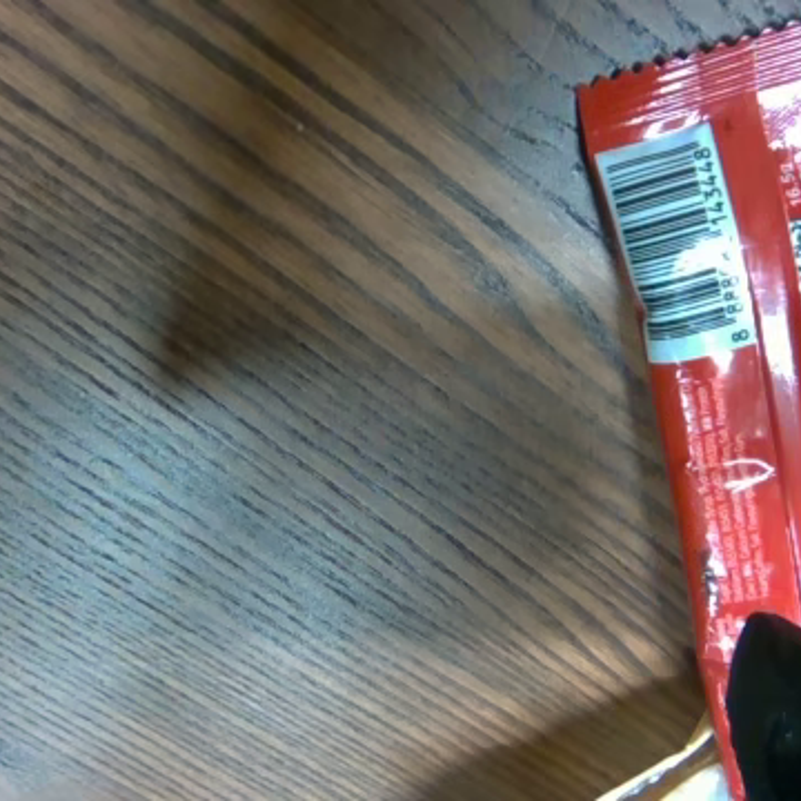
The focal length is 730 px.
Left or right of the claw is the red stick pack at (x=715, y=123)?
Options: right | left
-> right
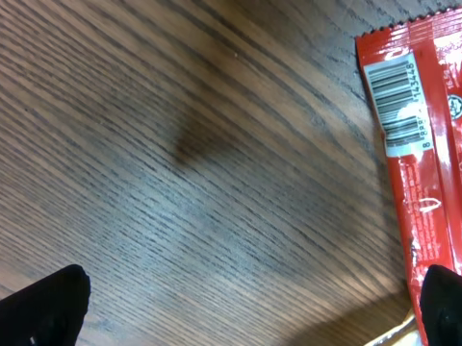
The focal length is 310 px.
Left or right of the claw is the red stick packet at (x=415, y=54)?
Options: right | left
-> right
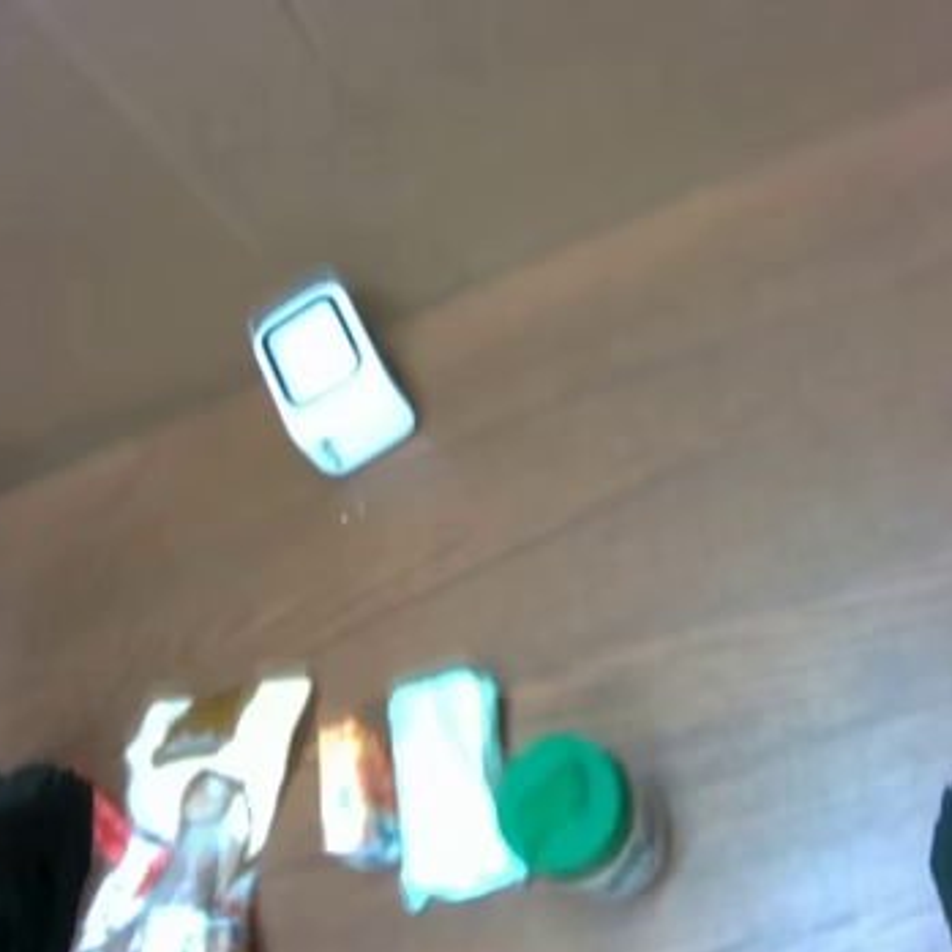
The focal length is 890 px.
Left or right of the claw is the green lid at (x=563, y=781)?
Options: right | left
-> right
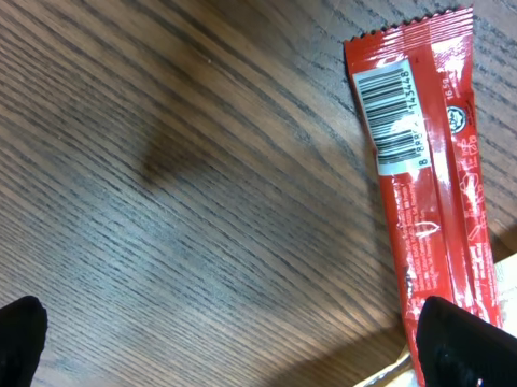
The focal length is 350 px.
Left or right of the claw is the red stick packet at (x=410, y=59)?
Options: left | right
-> right
